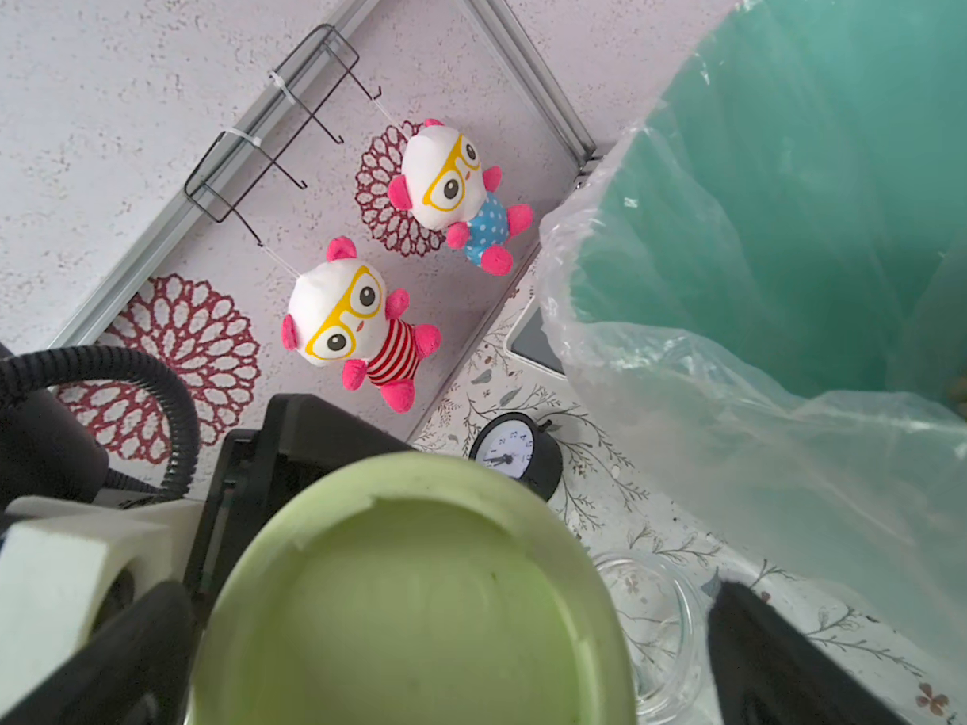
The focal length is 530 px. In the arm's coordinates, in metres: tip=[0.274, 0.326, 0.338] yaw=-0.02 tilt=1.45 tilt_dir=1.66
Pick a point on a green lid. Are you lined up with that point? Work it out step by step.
Green lid: pixel (412, 654)
Spot straight below the gripper: (454, 616)
Error right in the image ≈ -0.006 m
Error up in the image ≈ -0.005 m
Image right, in the arm's axes = (cos(yaw), sin(yaw)) = (cos(-0.02), sin(-0.02)) = (1.000, -0.020)
Image up, in the arm's axes = (-sin(yaw), cos(yaw)) = (0.020, 1.000)
Move = error right * image right + error up * image up = -0.006 * (1.000, -0.020) + (-0.005) * (0.020, 1.000) = (-0.006, -0.005) m
Target = tip + move = (0.274, 0.326) + (-0.006, -0.005) = (0.268, 0.321) m
Length of the move = sqrt((-0.006)^2 + (-0.005)^2) = 0.008 m
Lined up (within 0.02 m)? 0.008 < 0.02, so yes
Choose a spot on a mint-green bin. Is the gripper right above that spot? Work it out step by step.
Mint-green bin: pixel (914, 173)
Spot straight below the gripper: (454, 616)
Error right in the image ≈ 0.171 m
Error up in the image ≈ 0.213 m
Image right, in the arm's axes = (cos(yaw), sin(yaw)) = (cos(-0.02), sin(-0.02)) = (1.000, -0.020)
Image up, in the arm's axes = (-sin(yaw), cos(yaw)) = (0.020, 1.000)
Move = error right * image right + error up * image up = 0.171 * (1.000, -0.020) + 0.213 * (0.020, 1.000) = (0.175, 0.210) m
Target = tip + move = (0.274, 0.326) + (0.175, 0.210) = (0.449, 0.536) m
Length of the move = sqrt(0.175^2 + 0.210^2) = 0.273 m
Lined up (within 0.02 m)? 0.273 >= 0.02, so no
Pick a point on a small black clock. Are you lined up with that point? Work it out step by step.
Small black clock: pixel (517, 450)
Spot straight below the gripper: (454, 616)
Error right in the image ≈ -0.153 m (measured in the arm's xy plane; from this camera angle, the point appears right of the landing spot)
Error up in the image ≈ 0.294 m
Image right, in the arm's axes = (cos(yaw), sin(yaw)) = (cos(-0.02), sin(-0.02)) = (1.000, -0.020)
Image up, in the arm's axes = (-sin(yaw), cos(yaw)) = (0.020, 1.000)
Move = error right * image right + error up * image up = -0.153 * (1.000, -0.020) + 0.294 * (0.020, 1.000) = (-0.147, 0.297) m
Target = tip + move = (0.274, 0.326) + (-0.147, 0.297) = (0.127, 0.623) m
Length of the move = sqrt((-0.147)^2 + 0.297^2) = 0.331 m
Lined up (within 0.02 m)? 0.331 >= 0.02, so no
